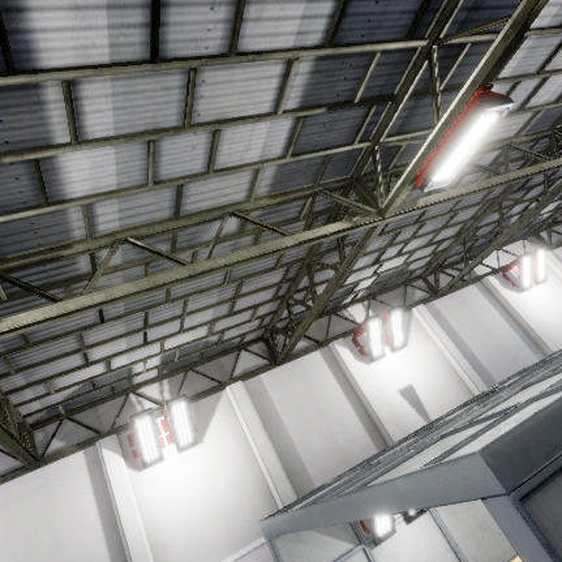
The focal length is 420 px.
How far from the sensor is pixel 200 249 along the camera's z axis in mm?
8007

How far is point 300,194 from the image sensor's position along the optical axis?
784 cm

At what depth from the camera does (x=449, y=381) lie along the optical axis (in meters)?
15.8

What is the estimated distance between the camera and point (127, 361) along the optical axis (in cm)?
1082

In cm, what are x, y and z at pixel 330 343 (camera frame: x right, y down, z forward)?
(161, 209, 1505)

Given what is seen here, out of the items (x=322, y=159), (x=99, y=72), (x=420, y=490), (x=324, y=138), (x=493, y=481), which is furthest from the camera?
(x=322, y=159)

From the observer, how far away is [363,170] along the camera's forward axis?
8.23 meters

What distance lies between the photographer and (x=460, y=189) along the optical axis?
9.20 metres

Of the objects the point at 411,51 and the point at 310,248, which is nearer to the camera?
the point at 411,51

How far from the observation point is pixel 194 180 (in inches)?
242

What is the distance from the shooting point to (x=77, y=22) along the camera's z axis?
11.6 ft

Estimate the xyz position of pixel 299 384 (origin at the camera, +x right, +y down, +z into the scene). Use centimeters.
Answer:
(49, 329, 1413)

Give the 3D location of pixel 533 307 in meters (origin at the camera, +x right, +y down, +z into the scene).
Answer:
(10.31, 0.95, 18.95)

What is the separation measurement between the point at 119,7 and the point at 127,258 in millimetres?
4245

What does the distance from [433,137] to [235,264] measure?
12.0 feet

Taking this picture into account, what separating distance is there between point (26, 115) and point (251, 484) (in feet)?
36.5

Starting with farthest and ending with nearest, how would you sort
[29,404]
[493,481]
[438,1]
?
[29,404], [438,1], [493,481]

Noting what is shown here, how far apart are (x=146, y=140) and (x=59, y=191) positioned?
1.34m

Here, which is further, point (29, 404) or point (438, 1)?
point (29, 404)

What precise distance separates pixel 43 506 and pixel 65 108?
10.5 m

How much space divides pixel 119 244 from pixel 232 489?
855 centimetres

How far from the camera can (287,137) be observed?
6526 millimetres

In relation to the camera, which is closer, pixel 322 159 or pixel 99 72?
pixel 99 72
